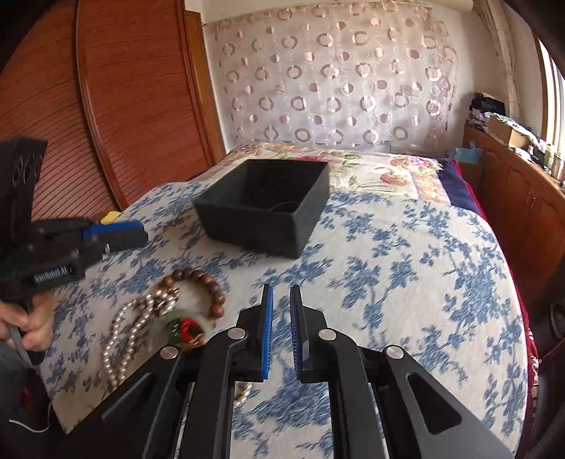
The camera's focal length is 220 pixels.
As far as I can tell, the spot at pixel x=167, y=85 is 862 mm from the camera.
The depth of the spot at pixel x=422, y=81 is 1180 mm.
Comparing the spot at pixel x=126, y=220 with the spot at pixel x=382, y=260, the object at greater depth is the spot at pixel x=126, y=220.
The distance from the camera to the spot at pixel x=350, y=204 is 286 mm.
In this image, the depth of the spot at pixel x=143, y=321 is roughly 174 mm.
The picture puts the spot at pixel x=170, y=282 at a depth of 208 mm.
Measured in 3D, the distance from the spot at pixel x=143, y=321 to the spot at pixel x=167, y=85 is 1254 mm.
